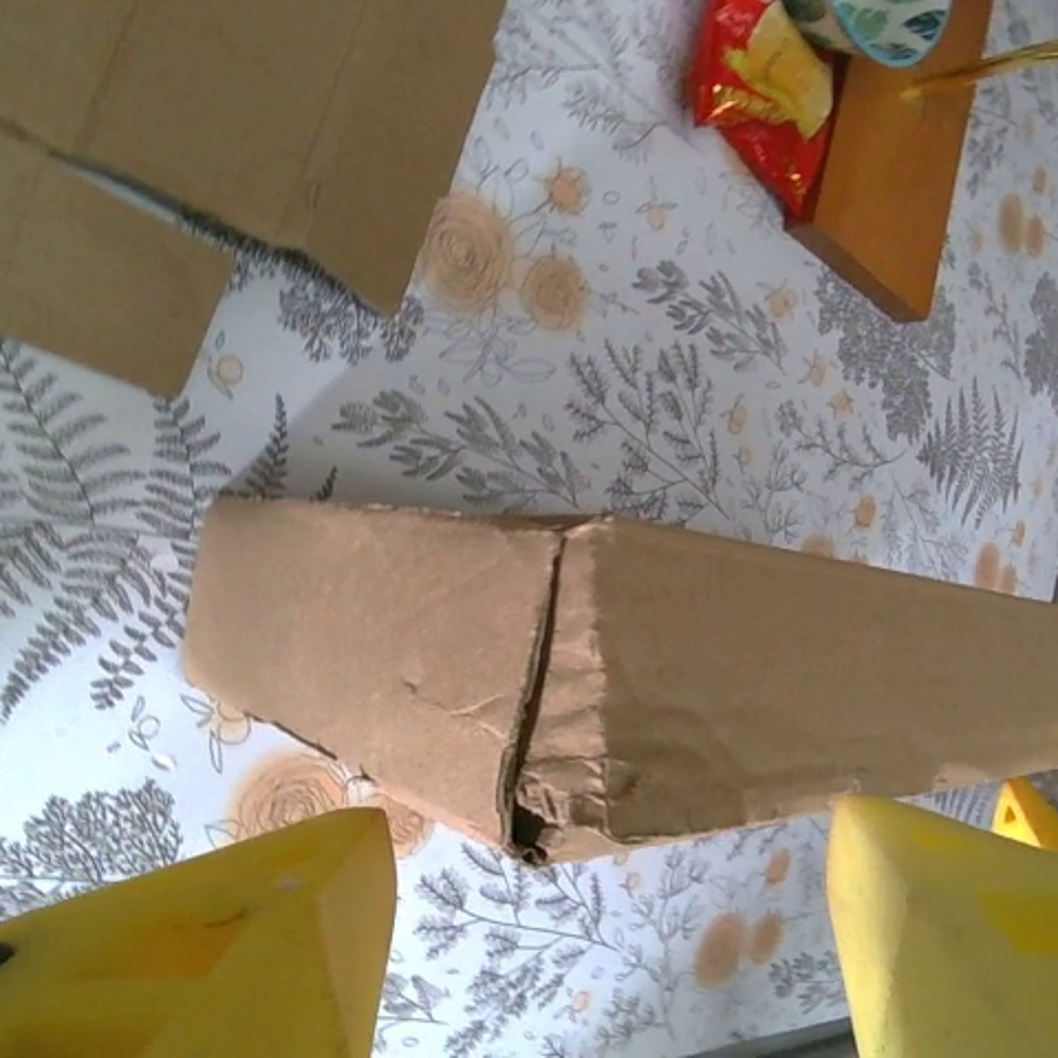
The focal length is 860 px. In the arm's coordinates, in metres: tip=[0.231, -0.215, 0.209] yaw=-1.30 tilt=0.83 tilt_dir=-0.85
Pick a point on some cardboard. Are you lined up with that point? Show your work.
Cardboard: pixel (571, 688)
Going straight down, the gripper lands at: (108, 605)
Error right in the picture ≈ 0.021 m
Error up in the picture ≈ 0.007 m, after correcting for the viewing angle (in raw pixels, the point is below the landing spot)
Picture right, in the arm's axes = (cos(yaw), sin(yaw)) = (cos(-1.30), sin(-1.30)) = (0.267, -0.964)
Picture up, in the arm's axes = (-sin(yaw), cos(yaw)) = (0.964, 0.267)
Move = error right × picture right + error up × picture up = 0.021 × (0.267, -0.964) + 0.007 × (0.964, 0.267) = (0.012, -0.018) m
Goal = tip + move = (0.231, -0.215) + (0.012, -0.018) = (0.243, -0.233) m
Length of the move = √(0.012² + (-0.018)²) = 0.022 m
Lined up (within 0.02 m)? 0.022 ≥ 0.02, so no
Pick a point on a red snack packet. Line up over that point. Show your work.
Red snack packet: pixel (761, 100)
Going straight down, the gripper lands at: (108, 605)
Error right in the picture ≈ 0.250 m
Error up in the picture ≈ 0.179 m
Picture right, in the arm's axes = (cos(yaw), sin(yaw)) = (cos(-1.30), sin(-1.30)) = (0.267, -0.964)
Picture up, in the arm's axes = (-sin(yaw), cos(yaw)) = (0.964, 0.267)
Move = error right × picture right + error up × picture up = 0.250 × (0.267, -0.964) + 0.179 × (0.964, 0.267) = (0.239, -0.193) m
Goal = tip + move = (0.231, -0.215) + (0.239, -0.193) = (0.470, -0.408) m
Length of the move = √(0.239² + (-0.193)²) = 0.307 m
Lined up already (within 0.02 m)? 0.307 ≥ 0.02, so no
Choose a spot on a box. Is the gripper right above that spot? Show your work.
Box: pixel (307, 122)
Going straight down, the gripper lands at: (108, 605)
Error right in the picture ≈ 0.053 m
Error up in the picture ≈ 0.130 m
Picture right, in the arm's axes = (cos(yaw), sin(yaw)) = (cos(-1.30), sin(-1.30)) = (0.267, -0.964)
Picture up, in the arm's axes = (-sin(yaw), cos(yaw)) = (0.964, 0.267)
Move = error right × picture right + error up × picture up = 0.053 × (0.267, -0.964) + 0.130 × (0.964, 0.267) = (0.139, -0.016) m
Goal = tip + move = (0.231, -0.215) + (0.139, -0.016) = (0.370, -0.231) m
Length of the move = √(0.139² + (-0.016)²) = 0.140 m
Lined up (within 0.02 m)? 0.140 ≥ 0.02, so no
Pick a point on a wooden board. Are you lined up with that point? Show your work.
Wooden board: pixel (880, 214)
Going straight down, the gripper lands at: (108, 605)
Error right in the picture ≈ 0.359 m
Error up in the picture ≈ 0.149 m
Picture right, in the arm's axes = (cos(yaw), sin(yaw)) = (cos(-1.30), sin(-1.30)) = (0.267, -0.964)
Picture up, in the arm's axes = (-sin(yaw), cos(yaw)) = (0.964, 0.267)
Move = error right × picture right + error up × picture up = 0.359 × (0.267, -0.964) + 0.149 × (0.964, 0.267) = (0.239, -0.306) m
Goal = tip + move = (0.231, -0.215) + (0.239, -0.306) = (0.470, -0.521) m
Length of the move = √(0.239² + (-0.306)²) = 0.388 m
Lined up (within 0.02 m)? 0.388 ≥ 0.02, so no
